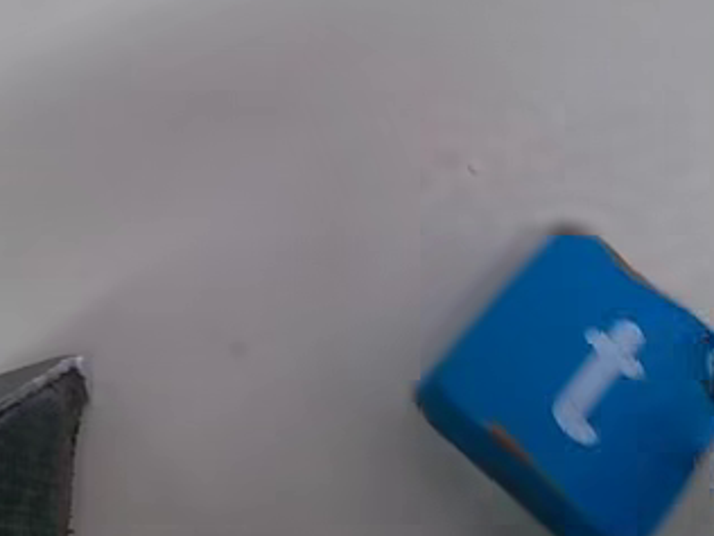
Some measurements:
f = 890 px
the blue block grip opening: 2.9 centimeters
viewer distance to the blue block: 10.2 centimeters
